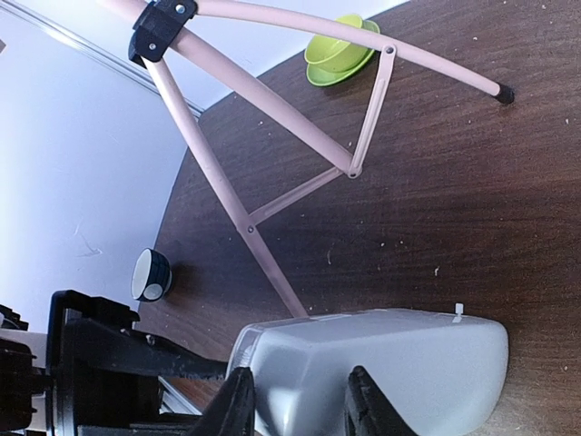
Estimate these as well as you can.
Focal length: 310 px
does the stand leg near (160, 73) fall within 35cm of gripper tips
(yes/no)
Yes.
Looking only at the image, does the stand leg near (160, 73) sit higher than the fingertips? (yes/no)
Yes.
